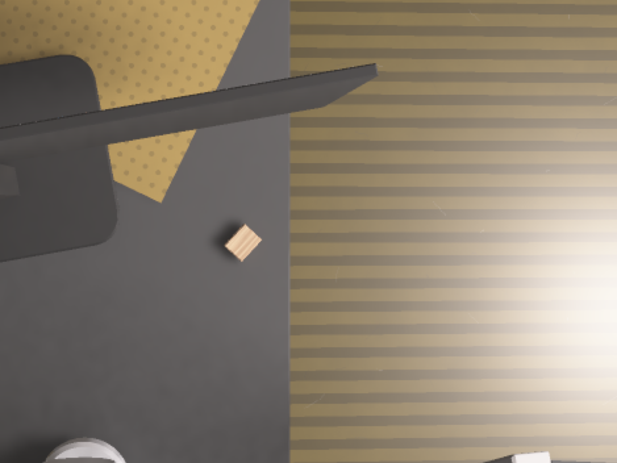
In this image, is the block seen at (242, 242) over 2 metres away from the camera? Return a boolean.
False

Tell me the distance from the viewpoint to point (474, 4).
2.3 metres.

Check whether point (23, 207) lies at a greater depth than point (411, 316). Return a boolean.
False

Let me know whether point (286, 34) is farther from the camera than 3.5 metres. Return a boolean.
False

farther from camera: point (21, 104) than point (346, 48)? Return a boolean.
False

Please tell me the depth of point (7, 242) as seen from the camera.
1.5 metres.

Between point (21, 104) and the block seen at (242, 242), what's the distance?
0.2 metres.

